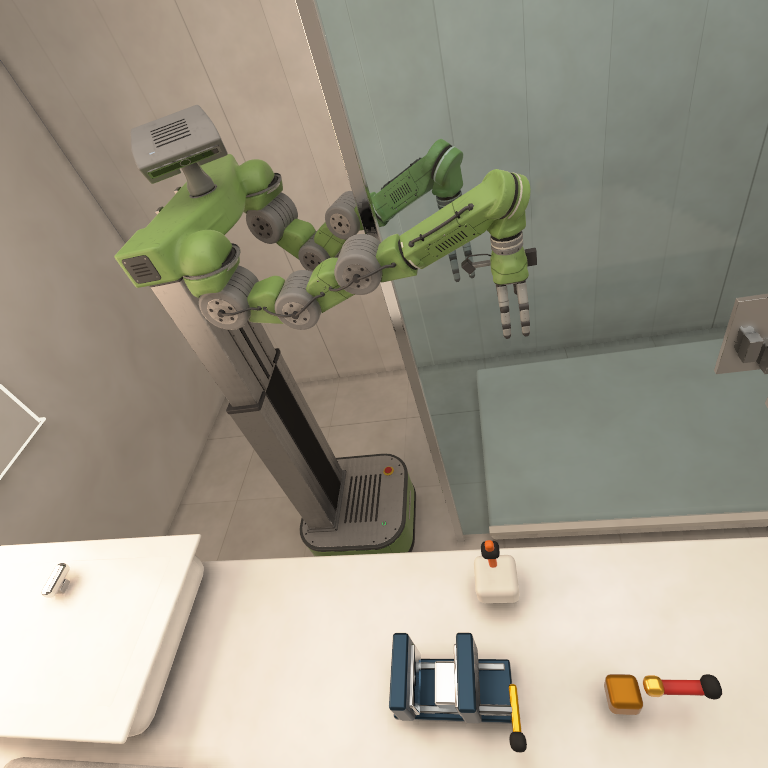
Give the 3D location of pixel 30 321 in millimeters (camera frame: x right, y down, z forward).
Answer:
(-1398, -247, 1890)

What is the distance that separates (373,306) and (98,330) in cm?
133.9

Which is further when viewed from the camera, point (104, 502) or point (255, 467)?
point (255, 467)

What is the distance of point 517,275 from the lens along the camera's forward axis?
906 millimetres

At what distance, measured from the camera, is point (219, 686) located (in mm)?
1022

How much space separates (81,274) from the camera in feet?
7.084

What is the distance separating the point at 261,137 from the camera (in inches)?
80.17

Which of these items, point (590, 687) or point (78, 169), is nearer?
point (590, 687)

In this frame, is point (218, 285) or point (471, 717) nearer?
point (471, 717)

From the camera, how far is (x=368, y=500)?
202.3 cm

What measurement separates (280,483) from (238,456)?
110.4 centimetres

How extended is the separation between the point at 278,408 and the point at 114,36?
157.2 centimetres

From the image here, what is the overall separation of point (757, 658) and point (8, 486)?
2.201 m

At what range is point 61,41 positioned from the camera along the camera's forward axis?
1842 mm

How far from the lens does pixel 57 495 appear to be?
1911mm

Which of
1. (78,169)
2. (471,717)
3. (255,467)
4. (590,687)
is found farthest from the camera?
(255,467)

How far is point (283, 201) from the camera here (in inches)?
53.03

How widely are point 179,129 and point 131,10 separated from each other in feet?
4.100

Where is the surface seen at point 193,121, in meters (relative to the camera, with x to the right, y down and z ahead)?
(-0.395, -0.545, 0.992)

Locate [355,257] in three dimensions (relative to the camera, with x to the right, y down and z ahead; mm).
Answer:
(-55, -245, 927)

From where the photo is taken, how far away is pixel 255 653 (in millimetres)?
1052

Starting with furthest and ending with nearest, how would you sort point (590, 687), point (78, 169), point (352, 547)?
point (78, 169)
point (352, 547)
point (590, 687)

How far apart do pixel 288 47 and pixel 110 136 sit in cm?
89.7
